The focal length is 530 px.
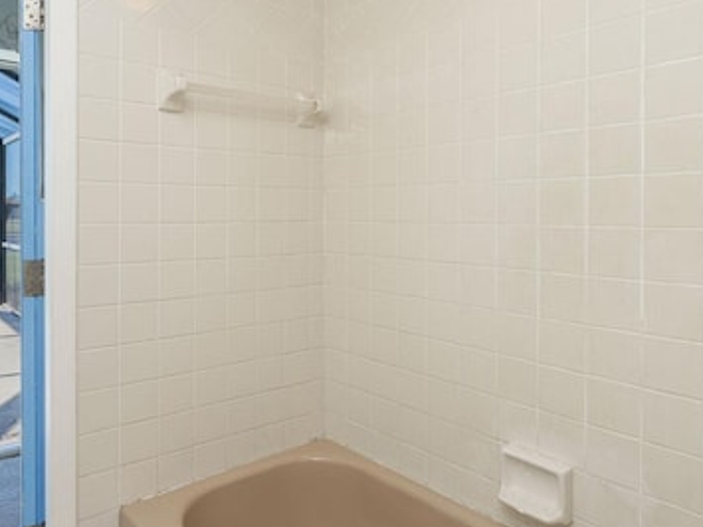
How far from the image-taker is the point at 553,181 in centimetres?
129

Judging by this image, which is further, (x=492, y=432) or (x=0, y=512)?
(x=0, y=512)

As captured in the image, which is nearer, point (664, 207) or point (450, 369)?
point (664, 207)

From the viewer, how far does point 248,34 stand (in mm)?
1631

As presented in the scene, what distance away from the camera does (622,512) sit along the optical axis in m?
1.25

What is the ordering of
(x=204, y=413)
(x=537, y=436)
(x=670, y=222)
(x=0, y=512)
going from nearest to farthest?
1. (x=670, y=222)
2. (x=537, y=436)
3. (x=204, y=413)
4. (x=0, y=512)

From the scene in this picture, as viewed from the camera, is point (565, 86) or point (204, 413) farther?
point (204, 413)

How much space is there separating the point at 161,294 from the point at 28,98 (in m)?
0.65

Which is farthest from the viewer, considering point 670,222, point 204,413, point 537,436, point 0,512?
point 0,512

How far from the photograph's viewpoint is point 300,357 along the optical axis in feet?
6.13

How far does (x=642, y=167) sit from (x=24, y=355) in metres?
1.58

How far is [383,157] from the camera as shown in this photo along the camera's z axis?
168cm

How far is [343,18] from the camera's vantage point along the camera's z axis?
5.79ft

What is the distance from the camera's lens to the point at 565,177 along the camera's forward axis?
4.18 feet

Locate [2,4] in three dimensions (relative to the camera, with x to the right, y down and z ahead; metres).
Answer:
(-1.69, -1.25, 2.28)

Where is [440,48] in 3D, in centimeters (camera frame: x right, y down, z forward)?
(25, -62, 149)

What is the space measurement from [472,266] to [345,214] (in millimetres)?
519

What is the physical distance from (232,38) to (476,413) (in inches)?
52.3

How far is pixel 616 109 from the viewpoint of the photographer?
1178mm

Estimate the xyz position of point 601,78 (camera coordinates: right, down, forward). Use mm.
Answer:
(546, -416, 1194)

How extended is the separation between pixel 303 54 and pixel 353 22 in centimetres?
20

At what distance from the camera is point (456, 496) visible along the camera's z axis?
1.58m

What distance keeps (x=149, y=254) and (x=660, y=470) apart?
4.34ft
